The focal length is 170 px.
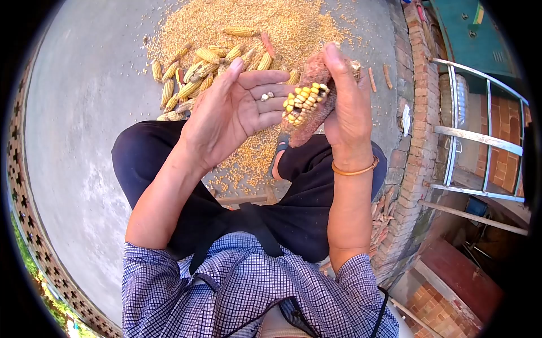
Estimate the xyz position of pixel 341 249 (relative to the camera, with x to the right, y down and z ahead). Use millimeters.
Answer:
(132, 156, 285)

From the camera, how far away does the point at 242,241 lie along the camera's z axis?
12.76 inches

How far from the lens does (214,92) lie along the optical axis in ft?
0.498

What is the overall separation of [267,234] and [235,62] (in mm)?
316

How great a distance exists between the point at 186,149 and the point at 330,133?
0.173m

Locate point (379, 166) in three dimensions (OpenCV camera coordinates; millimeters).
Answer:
(194, -1, 270)

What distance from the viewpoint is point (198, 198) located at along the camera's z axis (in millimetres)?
361

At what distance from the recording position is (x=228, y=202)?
2.143 feet

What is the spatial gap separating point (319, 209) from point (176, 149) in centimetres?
28.8

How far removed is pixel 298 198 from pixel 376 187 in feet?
0.546

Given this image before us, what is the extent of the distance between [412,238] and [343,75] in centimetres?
152.8

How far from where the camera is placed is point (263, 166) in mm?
750

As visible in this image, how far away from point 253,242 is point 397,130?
3.266 feet

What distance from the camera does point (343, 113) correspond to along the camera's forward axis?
0.537 ft

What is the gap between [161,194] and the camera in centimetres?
18.4

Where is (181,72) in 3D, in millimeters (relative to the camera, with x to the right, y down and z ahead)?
(-357, -376, 548)

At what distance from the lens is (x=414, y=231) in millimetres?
942

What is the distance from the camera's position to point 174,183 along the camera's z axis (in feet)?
0.617
